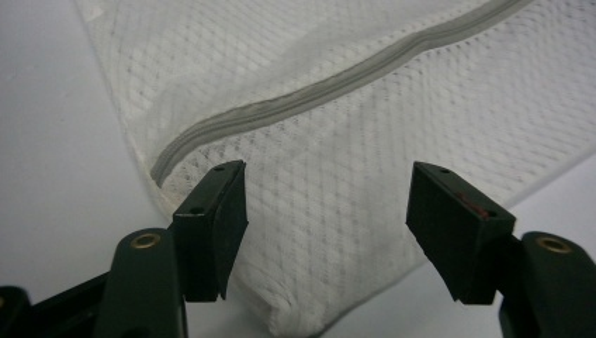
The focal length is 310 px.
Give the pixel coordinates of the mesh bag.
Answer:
(366, 141)

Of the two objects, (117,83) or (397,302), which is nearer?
(397,302)

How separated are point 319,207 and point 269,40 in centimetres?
9.9

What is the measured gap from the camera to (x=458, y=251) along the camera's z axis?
7.1 cm

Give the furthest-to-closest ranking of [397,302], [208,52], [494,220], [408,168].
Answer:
[208,52] > [408,168] > [397,302] > [494,220]

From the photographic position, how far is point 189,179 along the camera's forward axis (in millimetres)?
112

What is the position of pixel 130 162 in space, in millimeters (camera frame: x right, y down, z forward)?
(-73, -3, 133)

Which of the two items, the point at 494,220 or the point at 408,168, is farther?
the point at 408,168

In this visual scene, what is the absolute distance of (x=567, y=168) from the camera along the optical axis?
0.455 feet

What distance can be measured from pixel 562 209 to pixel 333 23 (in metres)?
0.14

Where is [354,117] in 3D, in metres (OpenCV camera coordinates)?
(0.027, -0.023, 0.140)

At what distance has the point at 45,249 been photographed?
0.12 metres

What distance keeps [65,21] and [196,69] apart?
8.9 cm

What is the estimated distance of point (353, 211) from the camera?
0.403 ft

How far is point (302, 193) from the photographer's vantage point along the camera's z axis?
0.410 feet

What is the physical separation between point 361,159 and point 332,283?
0.05m

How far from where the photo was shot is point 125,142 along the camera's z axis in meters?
0.14

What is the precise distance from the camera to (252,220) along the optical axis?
4.61 inches
